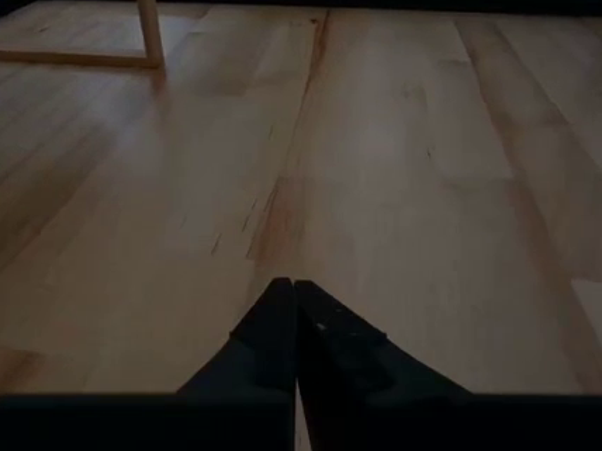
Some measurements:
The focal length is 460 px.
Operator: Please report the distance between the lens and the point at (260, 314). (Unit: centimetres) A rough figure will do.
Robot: 8cm
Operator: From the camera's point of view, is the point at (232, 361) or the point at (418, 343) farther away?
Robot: The point at (418, 343)
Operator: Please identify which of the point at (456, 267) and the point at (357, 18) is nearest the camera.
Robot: The point at (456, 267)
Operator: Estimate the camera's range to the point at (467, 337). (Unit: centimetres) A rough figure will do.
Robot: 18cm
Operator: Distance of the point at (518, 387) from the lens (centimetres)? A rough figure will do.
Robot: 17cm
